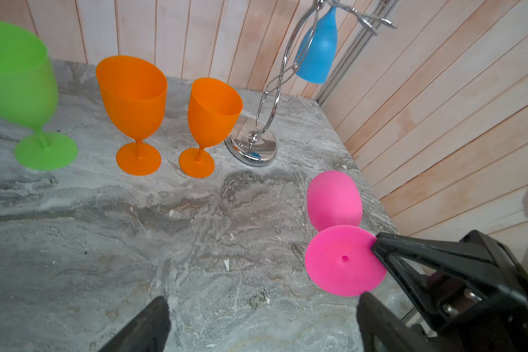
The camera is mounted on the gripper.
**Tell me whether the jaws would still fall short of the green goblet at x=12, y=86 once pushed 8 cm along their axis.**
Yes.

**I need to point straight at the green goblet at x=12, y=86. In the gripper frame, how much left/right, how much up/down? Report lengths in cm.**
Shift 26.3 cm to the left and 7.6 cm up.

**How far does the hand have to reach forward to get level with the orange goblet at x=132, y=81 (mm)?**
Approx. 288 mm.

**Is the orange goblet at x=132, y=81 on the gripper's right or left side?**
Left.

